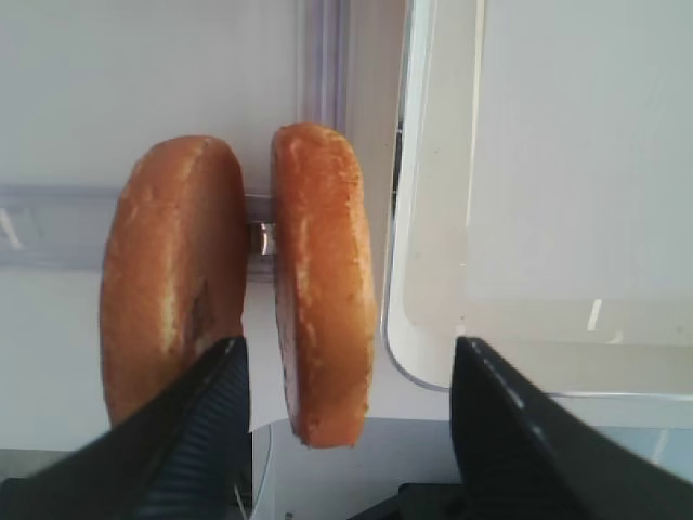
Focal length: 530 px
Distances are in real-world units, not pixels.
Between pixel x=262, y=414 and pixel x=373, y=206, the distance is 4 in.
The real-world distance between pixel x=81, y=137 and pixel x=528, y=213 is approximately 7 in.
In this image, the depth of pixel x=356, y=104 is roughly 8 in.
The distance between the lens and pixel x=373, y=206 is 8 in.
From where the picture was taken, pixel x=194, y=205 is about 5 in away.
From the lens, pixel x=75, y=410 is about 9 in away.
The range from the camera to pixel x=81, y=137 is 8 in.
